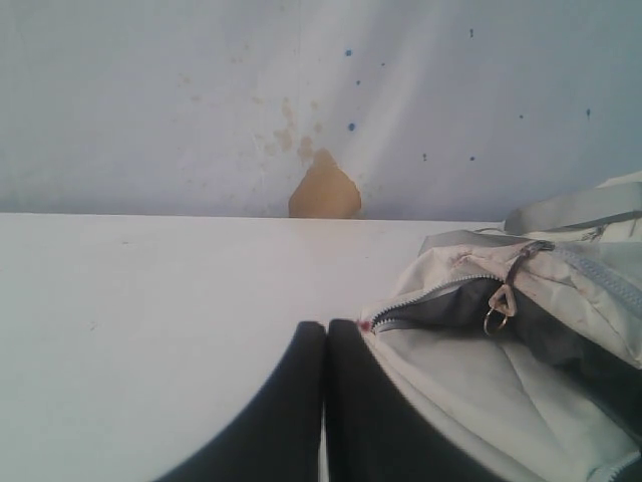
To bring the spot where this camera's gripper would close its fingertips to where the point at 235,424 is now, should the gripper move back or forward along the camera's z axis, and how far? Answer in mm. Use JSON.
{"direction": "back", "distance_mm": 46}

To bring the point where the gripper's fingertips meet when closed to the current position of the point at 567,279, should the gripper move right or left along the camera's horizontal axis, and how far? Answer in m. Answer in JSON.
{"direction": "right", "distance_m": 0.175}

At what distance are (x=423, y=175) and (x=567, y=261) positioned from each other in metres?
0.438

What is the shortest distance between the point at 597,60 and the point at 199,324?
64.4cm

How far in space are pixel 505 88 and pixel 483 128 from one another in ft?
0.206

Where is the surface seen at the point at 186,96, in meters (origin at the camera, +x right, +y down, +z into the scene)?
(-0.194, -0.178, 0.724)

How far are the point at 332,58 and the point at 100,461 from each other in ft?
1.846

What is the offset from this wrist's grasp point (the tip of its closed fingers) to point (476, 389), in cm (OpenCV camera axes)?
(11.6, 9.5, 25.3)

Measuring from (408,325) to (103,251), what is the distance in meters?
0.409

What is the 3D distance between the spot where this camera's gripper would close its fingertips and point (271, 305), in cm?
41.5

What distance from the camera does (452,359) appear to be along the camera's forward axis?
16.14 inches

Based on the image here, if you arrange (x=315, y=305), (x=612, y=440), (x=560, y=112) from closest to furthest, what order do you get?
1. (x=612, y=440)
2. (x=315, y=305)
3. (x=560, y=112)

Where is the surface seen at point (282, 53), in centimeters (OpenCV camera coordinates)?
(-5.2, -23.3, 70.1)

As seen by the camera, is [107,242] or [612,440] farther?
[107,242]

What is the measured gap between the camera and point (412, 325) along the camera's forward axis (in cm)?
45.0

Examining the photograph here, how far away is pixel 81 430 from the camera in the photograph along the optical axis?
0.364 metres

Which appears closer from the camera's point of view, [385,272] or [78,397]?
[78,397]

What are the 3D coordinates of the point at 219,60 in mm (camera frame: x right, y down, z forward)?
(-142, -224, 703)

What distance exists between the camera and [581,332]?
0.350 meters

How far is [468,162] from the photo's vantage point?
30.65 inches

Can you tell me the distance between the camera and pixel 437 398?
0.375 m

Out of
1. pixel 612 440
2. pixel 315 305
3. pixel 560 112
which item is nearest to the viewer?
pixel 612 440

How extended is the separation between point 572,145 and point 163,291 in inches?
24.86

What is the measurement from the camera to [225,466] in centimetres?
6.2

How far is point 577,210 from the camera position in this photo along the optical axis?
24.22 inches

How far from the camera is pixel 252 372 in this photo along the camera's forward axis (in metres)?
0.426

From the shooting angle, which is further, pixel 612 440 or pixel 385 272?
pixel 385 272
